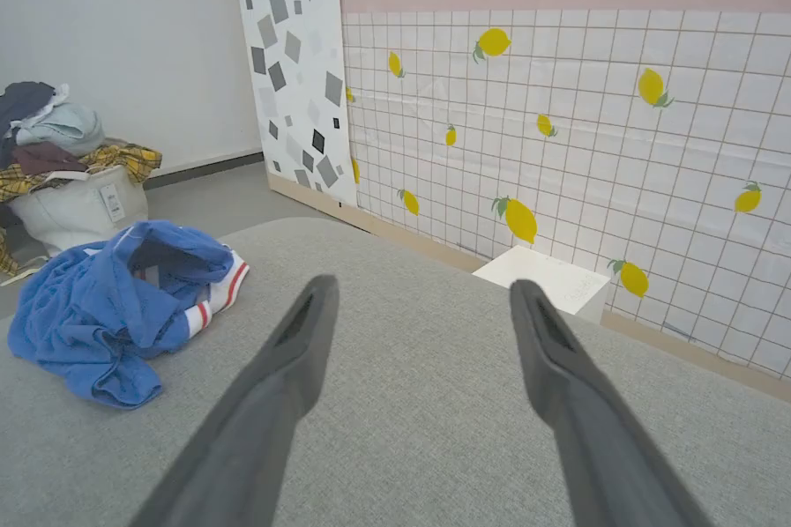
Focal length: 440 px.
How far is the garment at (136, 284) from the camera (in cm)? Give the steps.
Physical span ≈ 14.0 cm
Endpoints: (62, 375), (183, 227)
Span in the image = √((183 - 62)² + (375 - 227)²) = 191 px
Distance from the camera = focal length · physical span / span in the image = 440 · 14.0 / 191 = 32.3 cm
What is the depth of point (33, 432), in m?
0.294
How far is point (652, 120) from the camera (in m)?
0.732
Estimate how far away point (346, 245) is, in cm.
54.3
